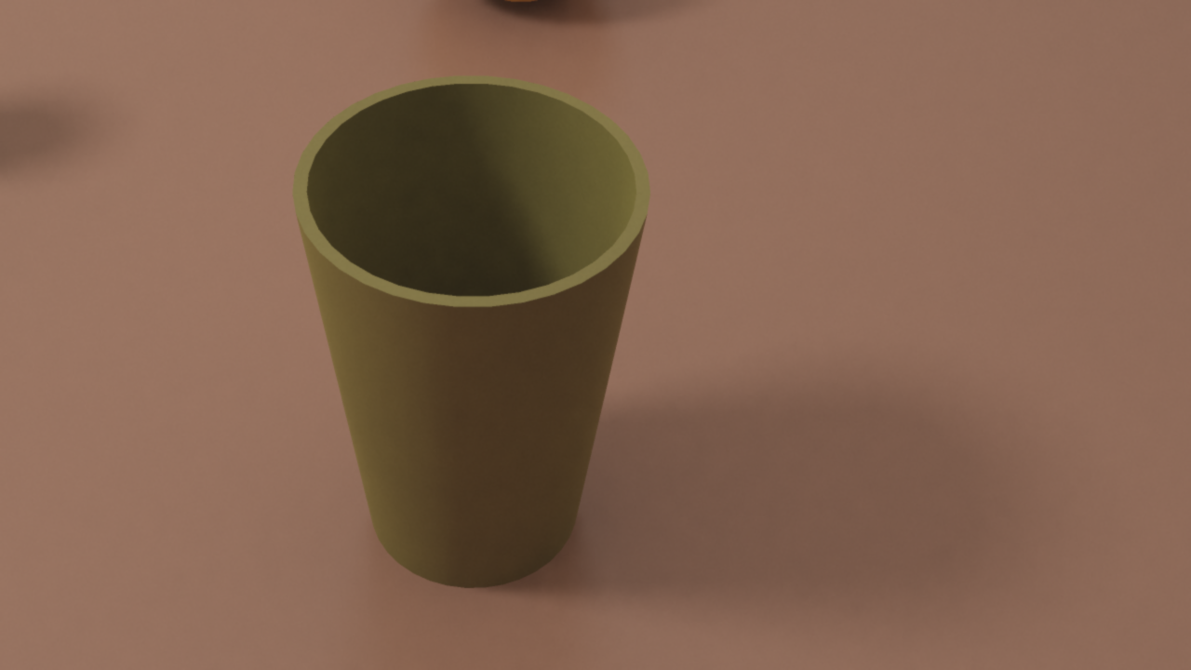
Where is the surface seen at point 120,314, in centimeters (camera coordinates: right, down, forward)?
(-13.6, -0.6, 48.7)

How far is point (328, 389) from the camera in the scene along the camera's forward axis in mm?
470

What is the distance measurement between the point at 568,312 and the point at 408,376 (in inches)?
1.50

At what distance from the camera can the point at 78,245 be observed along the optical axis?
506 mm

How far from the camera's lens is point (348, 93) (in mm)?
564

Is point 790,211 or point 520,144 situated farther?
point 790,211

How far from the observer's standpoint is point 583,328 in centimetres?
36.0

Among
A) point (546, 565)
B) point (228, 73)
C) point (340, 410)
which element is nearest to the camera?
point (546, 565)

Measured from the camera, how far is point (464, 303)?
1.116 ft

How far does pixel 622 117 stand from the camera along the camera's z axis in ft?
1.842

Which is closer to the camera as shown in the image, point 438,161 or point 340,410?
point 438,161

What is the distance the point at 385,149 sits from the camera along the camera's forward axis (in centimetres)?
39.3

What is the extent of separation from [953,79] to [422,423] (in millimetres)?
286

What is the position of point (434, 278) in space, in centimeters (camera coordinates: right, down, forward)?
(-4.0, -1.4, 42.4)

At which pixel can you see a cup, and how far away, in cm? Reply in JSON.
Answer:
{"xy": [472, 371], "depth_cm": 35.6}

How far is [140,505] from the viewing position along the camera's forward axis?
43.8cm

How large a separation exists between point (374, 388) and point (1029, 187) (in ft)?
0.861

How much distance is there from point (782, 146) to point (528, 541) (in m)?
0.194
